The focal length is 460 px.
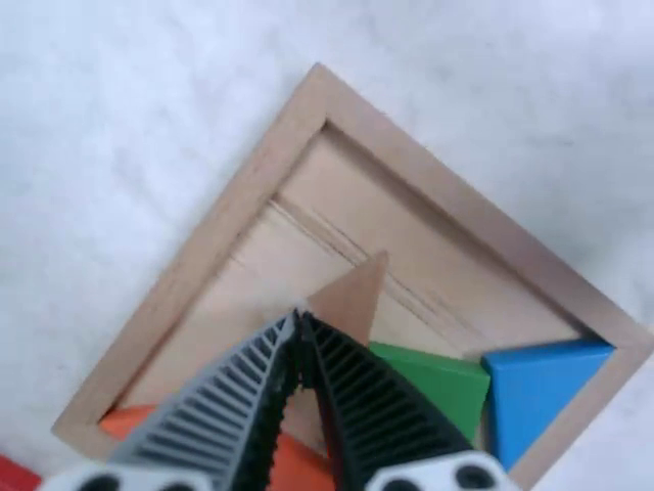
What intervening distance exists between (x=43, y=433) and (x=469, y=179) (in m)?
0.142

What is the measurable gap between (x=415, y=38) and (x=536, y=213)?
0.185ft

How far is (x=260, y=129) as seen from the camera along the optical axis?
120mm

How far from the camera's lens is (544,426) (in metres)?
0.132

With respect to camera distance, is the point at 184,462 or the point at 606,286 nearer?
the point at 184,462

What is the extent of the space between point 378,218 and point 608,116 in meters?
0.066

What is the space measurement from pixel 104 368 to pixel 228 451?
65 millimetres

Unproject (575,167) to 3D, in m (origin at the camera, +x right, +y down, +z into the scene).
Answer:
(0.067, -0.021, 0.124)

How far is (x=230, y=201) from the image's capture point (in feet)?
0.396

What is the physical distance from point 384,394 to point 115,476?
52mm

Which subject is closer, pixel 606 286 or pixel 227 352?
pixel 227 352

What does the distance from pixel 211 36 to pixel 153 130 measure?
0.091 ft

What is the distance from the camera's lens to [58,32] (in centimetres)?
11.5

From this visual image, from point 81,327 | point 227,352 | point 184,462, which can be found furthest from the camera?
point 81,327

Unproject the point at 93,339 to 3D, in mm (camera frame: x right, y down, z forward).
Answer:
(-65, 26, 130)

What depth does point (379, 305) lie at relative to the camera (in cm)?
12.9

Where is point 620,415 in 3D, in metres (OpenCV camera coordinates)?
(0.087, 0.050, 0.137)

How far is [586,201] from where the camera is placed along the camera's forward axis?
0.413 ft

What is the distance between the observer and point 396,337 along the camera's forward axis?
132 mm

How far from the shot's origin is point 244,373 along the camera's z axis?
0.341 feet

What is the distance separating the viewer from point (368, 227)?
0.125m

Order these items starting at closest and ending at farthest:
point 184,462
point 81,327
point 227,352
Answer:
point 184,462 < point 227,352 < point 81,327

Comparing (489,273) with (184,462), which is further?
(489,273)
